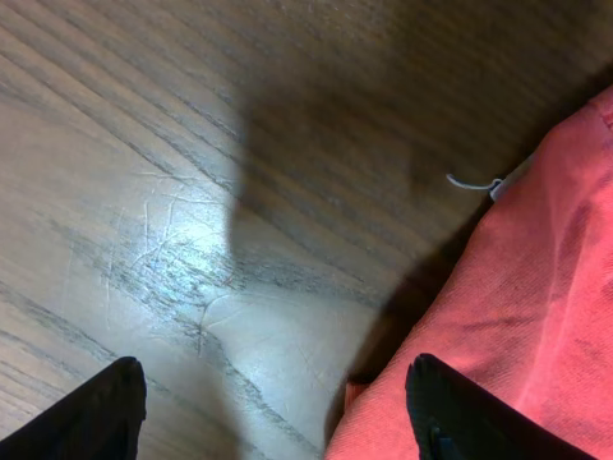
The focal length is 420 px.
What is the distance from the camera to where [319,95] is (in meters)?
0.129

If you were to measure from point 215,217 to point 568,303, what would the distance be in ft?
0.389

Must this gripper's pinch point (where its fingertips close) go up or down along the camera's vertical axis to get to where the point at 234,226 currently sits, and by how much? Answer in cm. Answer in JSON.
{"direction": "up", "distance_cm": 3.5}

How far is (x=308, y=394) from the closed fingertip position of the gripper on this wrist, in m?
0.070

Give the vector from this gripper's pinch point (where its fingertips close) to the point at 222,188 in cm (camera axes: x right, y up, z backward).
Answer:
(-2.0, 4.8, -4.1)

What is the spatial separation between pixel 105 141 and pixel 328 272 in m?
0.087

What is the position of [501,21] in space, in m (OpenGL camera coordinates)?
(0.056, 0.061, -0.124)

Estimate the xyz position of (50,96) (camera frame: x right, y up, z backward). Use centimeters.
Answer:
(-8.2, 4.3, -12.6)

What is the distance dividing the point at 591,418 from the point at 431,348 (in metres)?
0.071

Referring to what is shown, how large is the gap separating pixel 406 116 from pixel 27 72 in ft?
0.395

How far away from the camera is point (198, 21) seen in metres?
0.122

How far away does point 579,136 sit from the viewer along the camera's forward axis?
128 millimetres

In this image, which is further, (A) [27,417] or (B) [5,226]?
(A) [27,417]

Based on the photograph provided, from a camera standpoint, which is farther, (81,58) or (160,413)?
(160,413)

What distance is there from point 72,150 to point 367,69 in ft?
0.322

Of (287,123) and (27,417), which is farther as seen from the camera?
(27,417)

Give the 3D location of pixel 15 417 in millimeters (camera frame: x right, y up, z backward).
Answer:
(-119, -77, -160)

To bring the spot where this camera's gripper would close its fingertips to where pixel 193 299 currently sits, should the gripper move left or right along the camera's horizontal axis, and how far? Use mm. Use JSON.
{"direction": "left", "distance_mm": 33}

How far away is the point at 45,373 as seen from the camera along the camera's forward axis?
6.08 inches

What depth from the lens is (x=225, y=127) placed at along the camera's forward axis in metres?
0.131

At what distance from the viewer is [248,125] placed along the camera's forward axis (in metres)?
0.131

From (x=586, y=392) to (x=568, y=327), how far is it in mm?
31

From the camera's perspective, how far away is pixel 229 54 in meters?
0.125

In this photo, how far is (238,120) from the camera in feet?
0.427

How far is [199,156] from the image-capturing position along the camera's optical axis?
13.3 cm
